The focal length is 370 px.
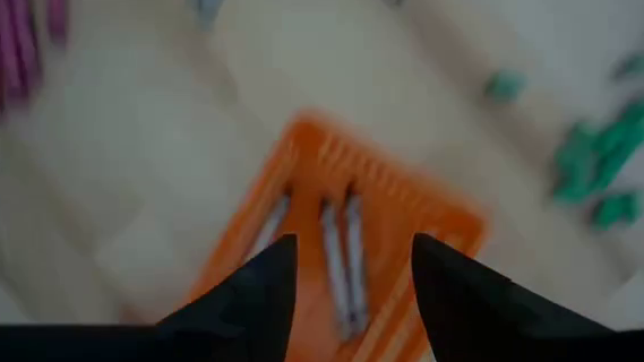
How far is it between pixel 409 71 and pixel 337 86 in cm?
4.8

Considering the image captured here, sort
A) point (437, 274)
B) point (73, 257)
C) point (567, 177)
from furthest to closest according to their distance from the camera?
point (567, 177), point (73, 257), point (437, 274)

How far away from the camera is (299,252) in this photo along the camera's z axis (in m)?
0.23

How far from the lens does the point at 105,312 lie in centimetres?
22.4

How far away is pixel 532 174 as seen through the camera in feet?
0.81

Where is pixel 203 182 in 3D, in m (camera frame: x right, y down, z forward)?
(-0.075, 0.001, 0.232)

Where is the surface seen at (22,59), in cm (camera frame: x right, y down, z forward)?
(-18.5, -7.5, 22.5)

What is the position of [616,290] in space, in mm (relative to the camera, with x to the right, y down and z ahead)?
(198, 73, 246)

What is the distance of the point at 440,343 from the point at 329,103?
0.18 meters

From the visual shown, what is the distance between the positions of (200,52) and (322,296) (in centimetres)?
17.3

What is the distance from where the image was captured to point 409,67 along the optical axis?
24.4cm

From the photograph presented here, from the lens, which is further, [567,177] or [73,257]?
[567,177]

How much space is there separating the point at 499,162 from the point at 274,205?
15.1 cm

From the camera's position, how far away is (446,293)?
8.4cm

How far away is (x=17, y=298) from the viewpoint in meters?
0.22

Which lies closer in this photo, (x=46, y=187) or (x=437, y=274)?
(x=437, y=274)

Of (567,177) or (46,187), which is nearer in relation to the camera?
(46,187)

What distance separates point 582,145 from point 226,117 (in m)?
0.24

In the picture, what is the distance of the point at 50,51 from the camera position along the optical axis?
230 millimetres

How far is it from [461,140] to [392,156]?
0.05m

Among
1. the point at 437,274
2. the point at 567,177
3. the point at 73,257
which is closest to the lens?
the point at 437,274

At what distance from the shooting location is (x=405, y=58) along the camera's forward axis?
0.24 metres

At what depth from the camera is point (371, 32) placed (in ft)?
0.80
